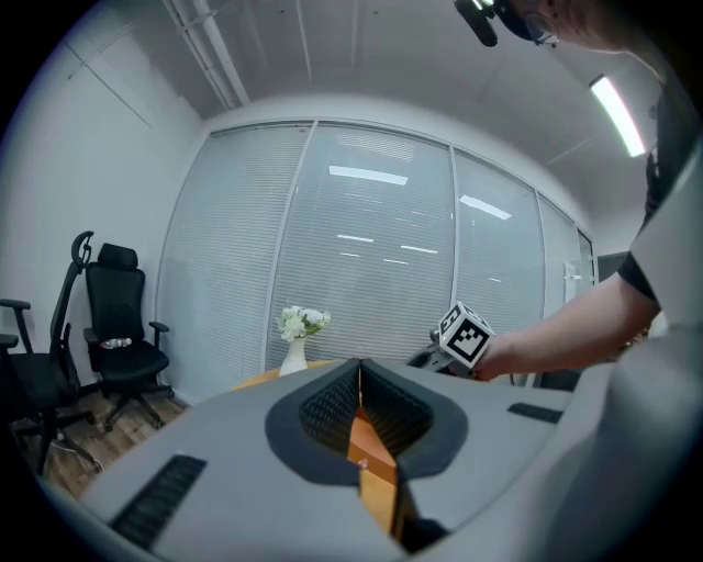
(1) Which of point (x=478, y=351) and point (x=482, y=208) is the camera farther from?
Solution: point (x=482, y=208)
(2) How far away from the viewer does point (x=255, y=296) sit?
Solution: 36.2in
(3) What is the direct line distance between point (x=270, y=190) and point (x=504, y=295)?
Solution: 72.8in
